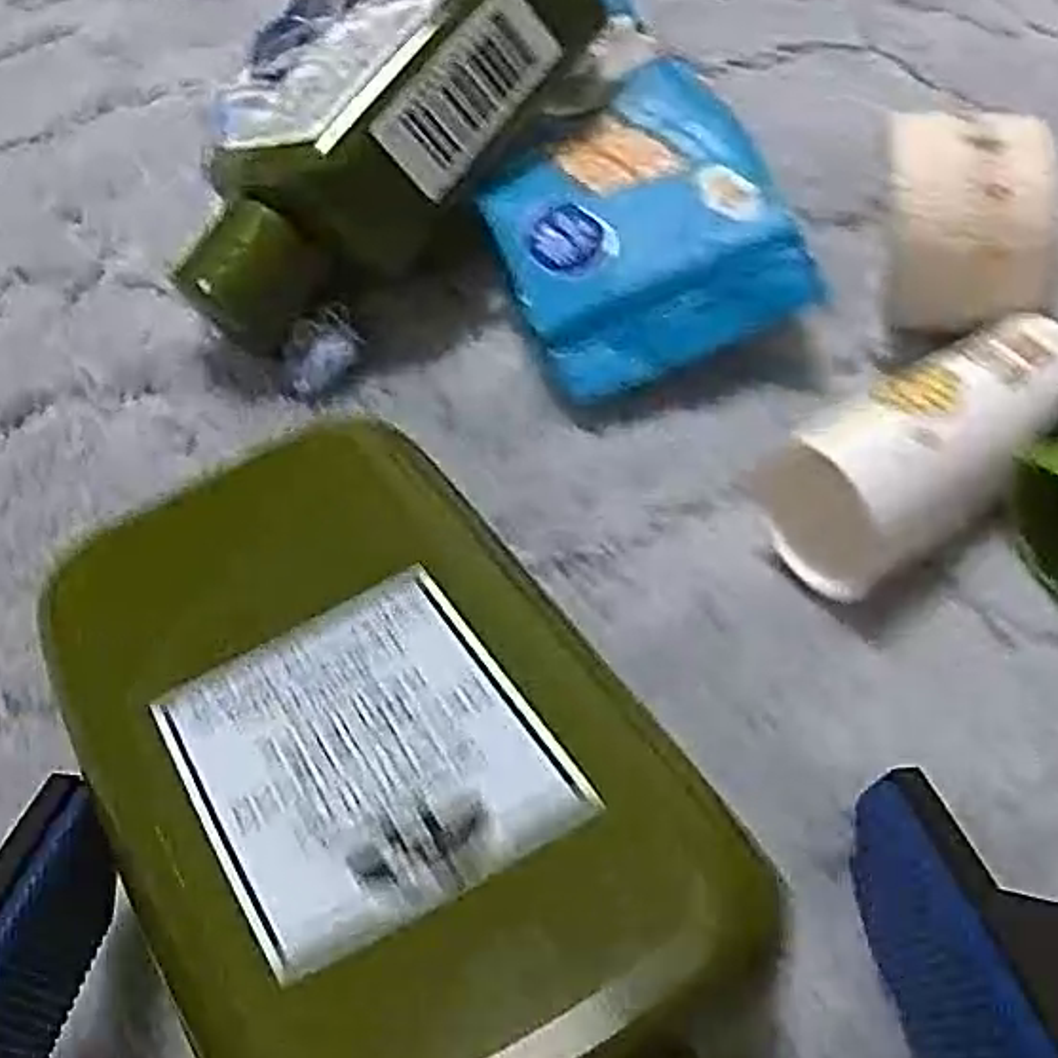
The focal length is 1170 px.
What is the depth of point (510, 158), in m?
0.184
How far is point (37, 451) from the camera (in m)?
0.179
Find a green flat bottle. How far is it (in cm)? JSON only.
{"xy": [416, 823], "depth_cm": 9.4}
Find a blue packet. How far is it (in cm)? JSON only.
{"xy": [642, 236], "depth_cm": 16.4}
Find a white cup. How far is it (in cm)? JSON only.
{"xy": [977, 206], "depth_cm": 14.8}
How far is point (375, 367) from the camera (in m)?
0.181
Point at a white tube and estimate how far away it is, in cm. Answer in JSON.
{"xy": [920, 453], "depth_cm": 13.2}
